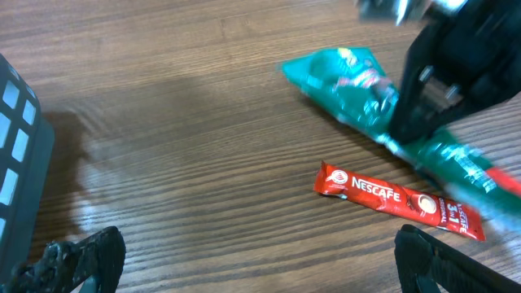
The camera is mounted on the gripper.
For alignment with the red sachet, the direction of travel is right.
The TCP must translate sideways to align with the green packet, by 3.1 inches right.
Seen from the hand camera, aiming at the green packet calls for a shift up.
